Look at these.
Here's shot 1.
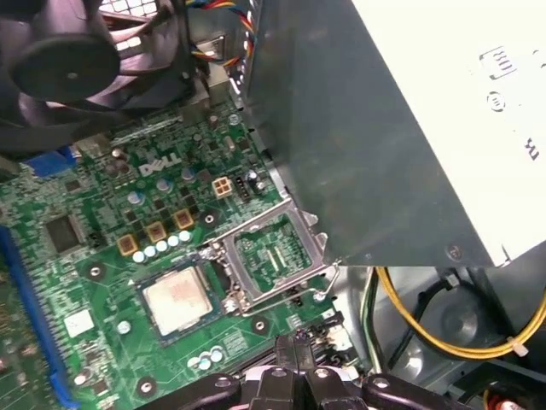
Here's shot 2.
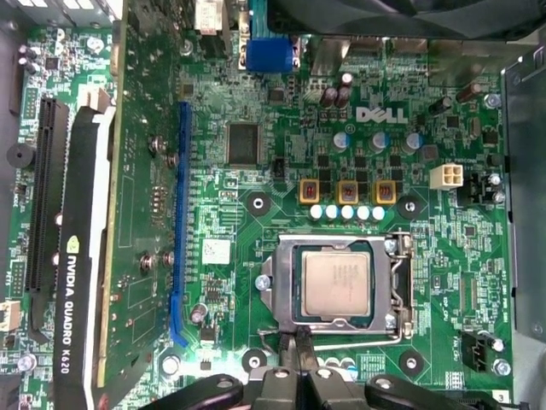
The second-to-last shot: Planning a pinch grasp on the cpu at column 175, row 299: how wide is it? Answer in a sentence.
I'd put it at 3.3 cm.
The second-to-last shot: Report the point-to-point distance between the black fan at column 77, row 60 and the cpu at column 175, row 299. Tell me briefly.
About 13.8 cm apart.
